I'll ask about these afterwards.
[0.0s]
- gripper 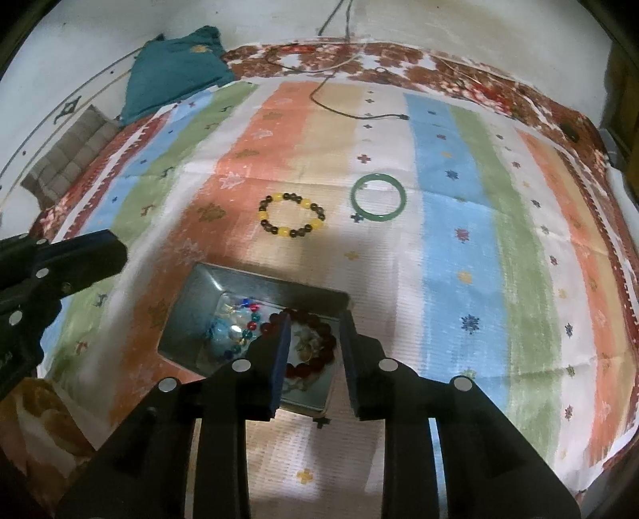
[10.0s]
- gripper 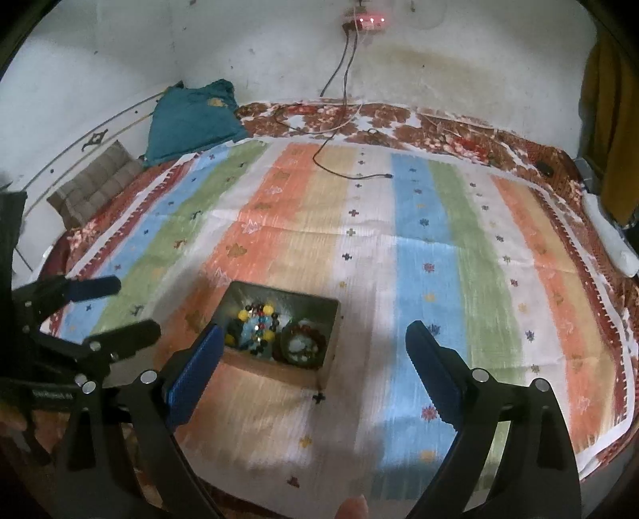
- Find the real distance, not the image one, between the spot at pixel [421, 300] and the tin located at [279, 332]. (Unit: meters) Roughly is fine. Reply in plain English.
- Close to 0.21 m.
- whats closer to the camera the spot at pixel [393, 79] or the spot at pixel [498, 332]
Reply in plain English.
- Going with the spot at pixel [498, 332].
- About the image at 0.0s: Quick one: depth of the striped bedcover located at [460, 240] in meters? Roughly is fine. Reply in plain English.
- Roughly 0.27 m.
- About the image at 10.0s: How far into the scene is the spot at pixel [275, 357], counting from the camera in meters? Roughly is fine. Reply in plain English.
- The spot at pixel [275, 357] sits about 0.29 m away.
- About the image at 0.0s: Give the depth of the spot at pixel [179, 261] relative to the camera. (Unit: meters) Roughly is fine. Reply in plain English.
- The depth is 0.26 m.
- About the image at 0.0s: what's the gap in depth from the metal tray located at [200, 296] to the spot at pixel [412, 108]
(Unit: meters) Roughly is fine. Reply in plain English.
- That's about 0.24 m.
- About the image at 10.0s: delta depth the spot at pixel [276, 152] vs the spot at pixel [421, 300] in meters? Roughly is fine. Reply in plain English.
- By about 0.33 m.
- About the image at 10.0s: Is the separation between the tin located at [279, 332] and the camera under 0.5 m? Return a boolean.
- true
